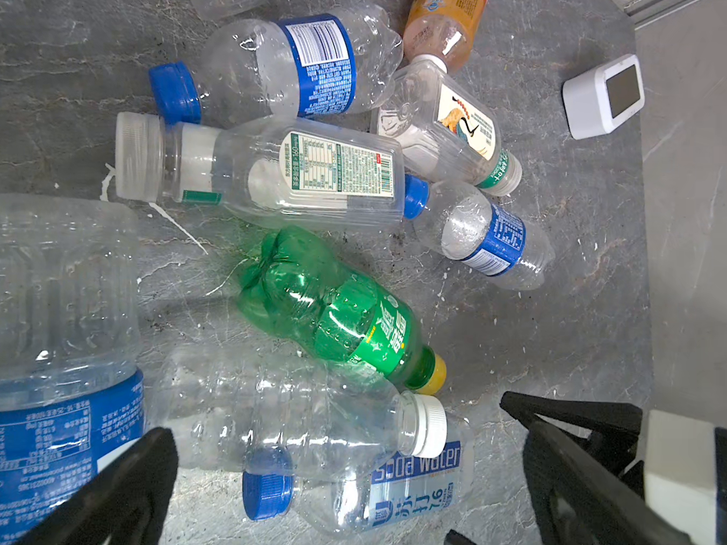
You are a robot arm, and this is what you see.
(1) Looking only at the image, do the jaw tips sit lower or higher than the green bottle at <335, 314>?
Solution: lower
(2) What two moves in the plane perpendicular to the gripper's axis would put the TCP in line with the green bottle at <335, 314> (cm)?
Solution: left: 0.8 cm / down: 3.7 cm
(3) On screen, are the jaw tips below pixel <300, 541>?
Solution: no
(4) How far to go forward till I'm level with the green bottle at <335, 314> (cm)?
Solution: 10.6 cm
